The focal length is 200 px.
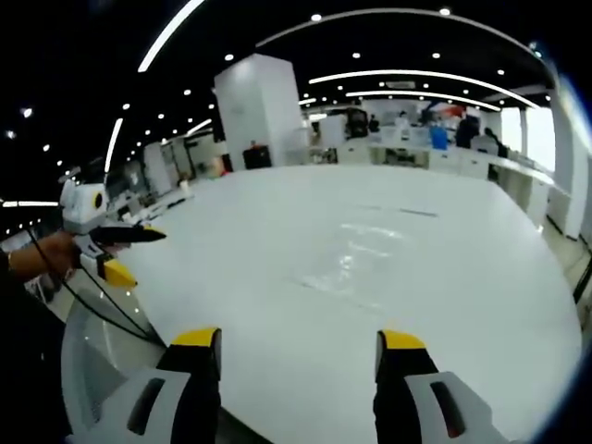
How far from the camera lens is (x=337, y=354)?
0.206 meters

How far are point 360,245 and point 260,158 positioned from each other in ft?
8.178

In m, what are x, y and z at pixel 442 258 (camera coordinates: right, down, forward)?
(0.287, 0.044, 0.306)

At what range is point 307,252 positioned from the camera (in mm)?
408

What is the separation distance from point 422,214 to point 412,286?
29.3 cm

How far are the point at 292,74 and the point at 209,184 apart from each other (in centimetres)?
272.3

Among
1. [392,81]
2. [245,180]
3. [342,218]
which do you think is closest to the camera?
[342,218]

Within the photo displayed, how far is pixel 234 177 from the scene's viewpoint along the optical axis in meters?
1.394

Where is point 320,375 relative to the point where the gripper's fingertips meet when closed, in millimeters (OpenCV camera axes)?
(16, 107, 58)

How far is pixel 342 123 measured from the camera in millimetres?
2181

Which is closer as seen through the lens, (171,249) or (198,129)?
(171,249)

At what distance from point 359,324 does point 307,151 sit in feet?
8.925

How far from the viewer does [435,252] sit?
32.6 centimetres

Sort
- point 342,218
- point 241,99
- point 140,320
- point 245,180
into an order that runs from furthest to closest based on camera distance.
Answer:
point 241,99 > point 245,180 > point 342,218 > point 140,320

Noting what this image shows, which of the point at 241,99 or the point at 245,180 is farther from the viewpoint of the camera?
the point at 241,99

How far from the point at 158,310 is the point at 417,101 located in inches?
252.34

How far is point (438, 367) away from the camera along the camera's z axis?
147 millimetres

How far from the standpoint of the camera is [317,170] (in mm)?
1094

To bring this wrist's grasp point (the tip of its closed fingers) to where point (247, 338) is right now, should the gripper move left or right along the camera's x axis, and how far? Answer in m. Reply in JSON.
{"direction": "left", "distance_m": 0.082}

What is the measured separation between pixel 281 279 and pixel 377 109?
19.438 ft

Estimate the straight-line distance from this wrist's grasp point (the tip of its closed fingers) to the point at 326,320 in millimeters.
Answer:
146

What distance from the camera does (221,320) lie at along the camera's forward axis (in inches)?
10.97

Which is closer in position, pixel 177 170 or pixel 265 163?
pixel 265 163

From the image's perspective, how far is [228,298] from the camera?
0.322 meters

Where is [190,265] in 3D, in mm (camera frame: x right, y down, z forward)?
(-266, 72, 433)

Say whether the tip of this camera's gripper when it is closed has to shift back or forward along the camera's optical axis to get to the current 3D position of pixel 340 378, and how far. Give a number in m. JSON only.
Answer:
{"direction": "forward", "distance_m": 0.049}

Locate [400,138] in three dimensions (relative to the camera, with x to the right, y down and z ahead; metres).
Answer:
(1.241, -1.178, 1.904)
